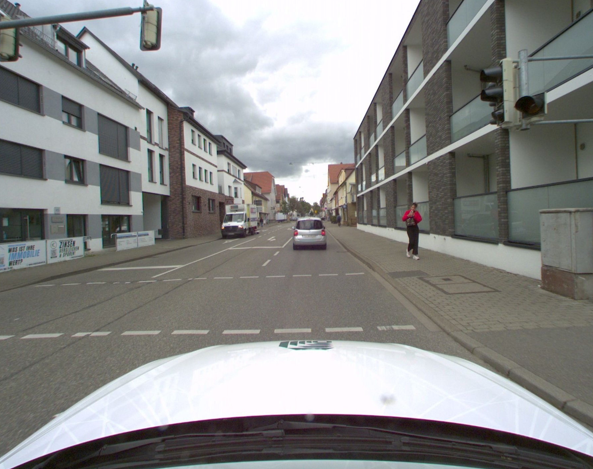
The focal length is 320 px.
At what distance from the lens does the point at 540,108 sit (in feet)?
12.8

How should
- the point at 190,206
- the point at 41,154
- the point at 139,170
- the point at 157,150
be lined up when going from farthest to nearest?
the point at 190,206 > the point at 157,150 > the point at 139,170 > the point at 41,154

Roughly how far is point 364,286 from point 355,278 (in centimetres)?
100

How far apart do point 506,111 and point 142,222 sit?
22027 mm

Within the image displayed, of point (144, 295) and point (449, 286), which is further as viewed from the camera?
point (144, 295)

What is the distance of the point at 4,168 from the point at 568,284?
57.0 ft

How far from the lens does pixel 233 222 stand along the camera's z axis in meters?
27.6

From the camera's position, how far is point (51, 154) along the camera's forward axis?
14351 mm

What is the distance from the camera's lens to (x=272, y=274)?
8758 mm

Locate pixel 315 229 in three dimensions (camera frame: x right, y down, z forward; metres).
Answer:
(0.90, -0.28, 15.16)

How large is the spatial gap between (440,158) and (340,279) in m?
5.98

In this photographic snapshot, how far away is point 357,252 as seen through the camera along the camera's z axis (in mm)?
12981

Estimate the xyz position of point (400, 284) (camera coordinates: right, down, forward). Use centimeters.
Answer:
(214, 101, 663)

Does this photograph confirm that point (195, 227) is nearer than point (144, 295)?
No

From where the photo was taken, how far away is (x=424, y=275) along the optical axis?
726cm

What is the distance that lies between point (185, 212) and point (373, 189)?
49.4 ft

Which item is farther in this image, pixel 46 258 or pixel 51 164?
pixel 51 164

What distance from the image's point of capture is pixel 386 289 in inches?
254

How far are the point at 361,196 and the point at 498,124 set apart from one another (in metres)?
28.6

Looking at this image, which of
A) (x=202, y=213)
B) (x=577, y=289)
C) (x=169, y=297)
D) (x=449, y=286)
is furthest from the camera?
(x=202, y=213)

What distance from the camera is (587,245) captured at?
4.91 meters

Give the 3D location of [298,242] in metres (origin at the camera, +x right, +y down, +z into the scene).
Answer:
(0.10, 0.34, 15.11)

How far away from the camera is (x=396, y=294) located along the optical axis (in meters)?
6.05
